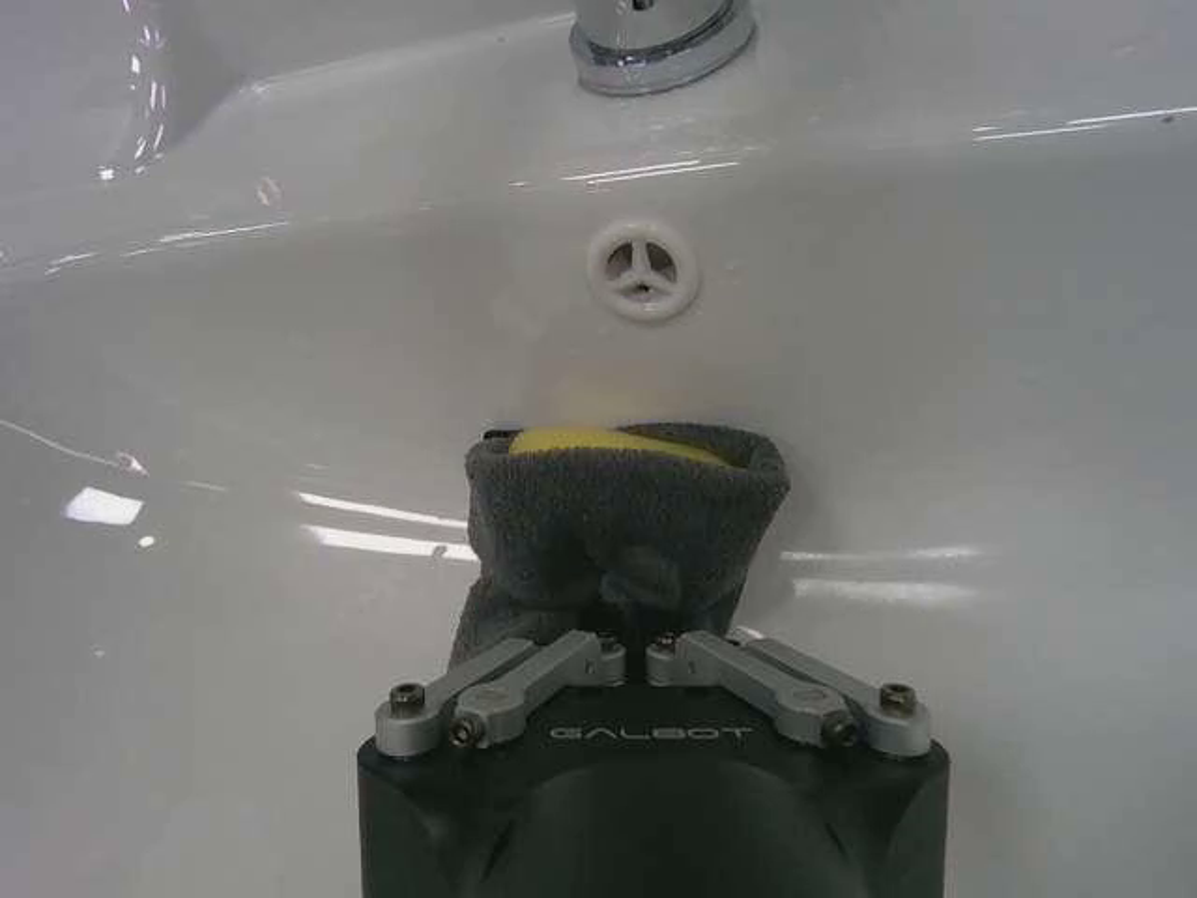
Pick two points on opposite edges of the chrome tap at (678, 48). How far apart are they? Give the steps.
True size ≈ 4.5 cm
Edges: (571, 48), (745, 48)
Size in the image = 745 - 571 = 174 px
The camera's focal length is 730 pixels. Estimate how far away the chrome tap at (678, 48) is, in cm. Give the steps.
Depth = focal length * true size / size in the image = 730 * 4.5 / 174 = 18.9 cm
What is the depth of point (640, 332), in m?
0.189
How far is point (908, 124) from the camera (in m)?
0.153
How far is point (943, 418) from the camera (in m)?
0.180
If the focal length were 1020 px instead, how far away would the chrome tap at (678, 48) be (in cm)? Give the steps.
Depth = focal length * true size / size in the image = 1020 * 4.5 / 174 = 26.4 cm
